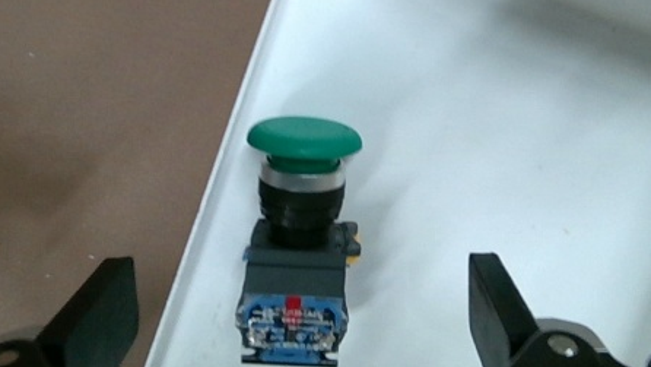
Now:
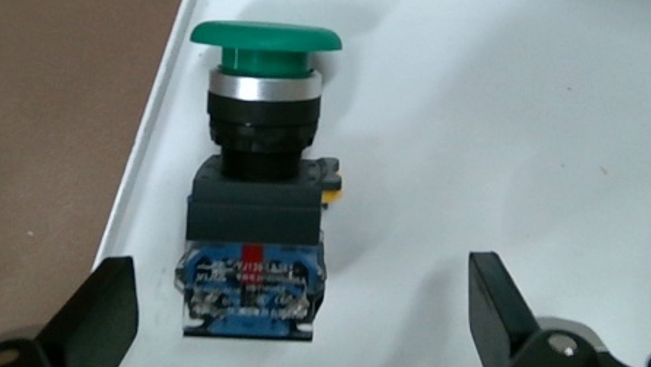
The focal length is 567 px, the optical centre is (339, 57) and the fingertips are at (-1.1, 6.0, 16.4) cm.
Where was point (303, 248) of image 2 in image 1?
[331, 299]
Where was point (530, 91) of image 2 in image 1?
[509, 168]
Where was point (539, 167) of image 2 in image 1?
[514, 228]
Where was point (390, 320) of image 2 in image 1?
[397, 349]
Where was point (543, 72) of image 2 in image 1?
[520, 153]
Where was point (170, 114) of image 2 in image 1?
[226, 184]
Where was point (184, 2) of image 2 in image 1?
[238, 99]
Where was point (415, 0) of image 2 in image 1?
[421, 97]
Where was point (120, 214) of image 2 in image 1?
[187, 266]
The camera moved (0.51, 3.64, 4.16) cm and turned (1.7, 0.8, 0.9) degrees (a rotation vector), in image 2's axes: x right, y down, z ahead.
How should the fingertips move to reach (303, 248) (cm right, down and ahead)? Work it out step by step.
Match in image 1: (331, 299)
Lens distortion: small
Corrected for the turn = (331, 299) rotated by (-1.7, -0.8, -0.9) degrees = (327, 319)
Shift in y = 319 − 248 = 71 px
Pixels from centre = 319 − 57 = 262 px
Depth = (focal length × move down − pixels from centre × move ahead) ÷ shift = (567 × 3.64 − 262 × 4.16) ÷ 71 = (2063.88 − 1089.92) ÷ 71 = 973.96 ÷ 71 = 13.7 cm
Right of the camera = (x − centre x) × depth ÷ focal length = (303 − 339) × 13.7 ÷ 567 = -0.9 cm
Down from the camera = (y − centre y) × depth ÷ focal length = (248 − 57) × 13.7 ÷ 567 = 4.6 cm
From the fingertips = (right, down, depth) − fingertips = (-0.9, 4.6, 13.7) − (-1.1, 6.0, 16.4) = (0.2, -1.4, -2.7) cm
If I closed now, would that point be between the fingertips? maybe
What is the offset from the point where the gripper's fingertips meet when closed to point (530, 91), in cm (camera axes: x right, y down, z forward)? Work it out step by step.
Match in image 1: (509, 168)
Lens distortion: small
Corrected for the turn = (509, 168) rotated by (-1.7, -0.8, -0.9) degrees = (503, 182)
Shift in y = 182 − 91 = 91 px
Pixels from centre = 182 − 57 = 125 px
Depth = (focal length × move down − pixels from centre × move ahead) ÷ shift = (567 × 3.64 − 125 × 4.16) ÷ 91 = (2063.88 − 520) ÷ 91 = 1543.88 ÷ 91 = 17.0 cm
Right of the camera = (x − centre x) × depth ÷ focal length = (530 − 339) × 17.0 ÷ 567 = 5.7 cm
Down from the camera = (y − centre y) × depth ÷ focal length = (91 − 57) × 17.0 ÷ 567 = 1.0 cm
From the fingertips = (right, down, depth) − fingertips = (5.7, 1.0, 17.0) − (-1.1, 6.0, 16.4) = (6.8, -5.0, 0.6) cm
If I closed now, would that point be between the fingertips? no
